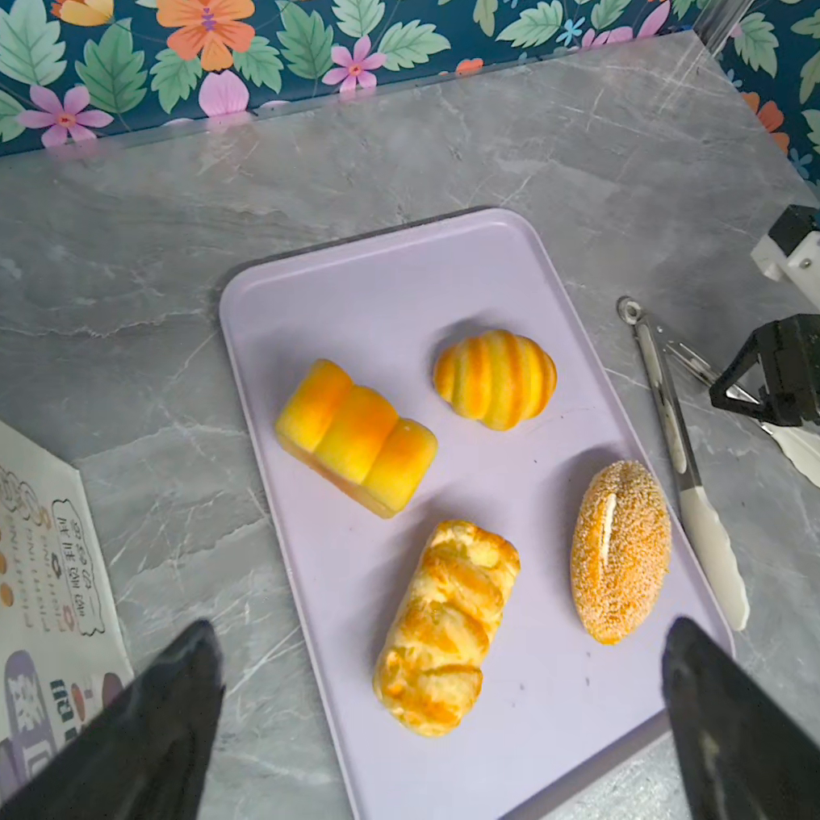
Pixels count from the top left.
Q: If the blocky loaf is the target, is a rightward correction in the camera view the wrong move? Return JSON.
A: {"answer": "yes"}
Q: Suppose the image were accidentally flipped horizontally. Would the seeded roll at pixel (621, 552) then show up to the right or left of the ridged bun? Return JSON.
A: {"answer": "left"}
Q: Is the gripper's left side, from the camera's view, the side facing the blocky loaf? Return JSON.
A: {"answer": "yes"}
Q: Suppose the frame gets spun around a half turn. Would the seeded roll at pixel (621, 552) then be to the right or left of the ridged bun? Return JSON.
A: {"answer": "left"}
